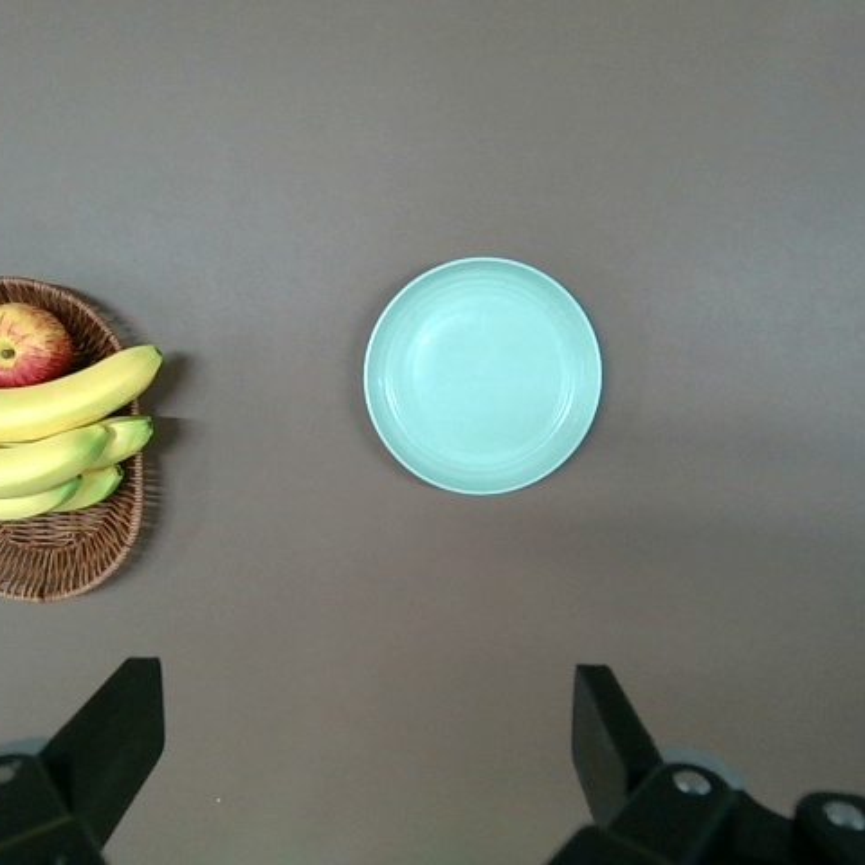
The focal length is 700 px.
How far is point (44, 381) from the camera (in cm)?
55.7
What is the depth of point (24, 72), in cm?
57.6
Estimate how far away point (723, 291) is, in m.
0.597
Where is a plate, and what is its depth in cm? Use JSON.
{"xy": [482, 364], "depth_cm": 60.5}
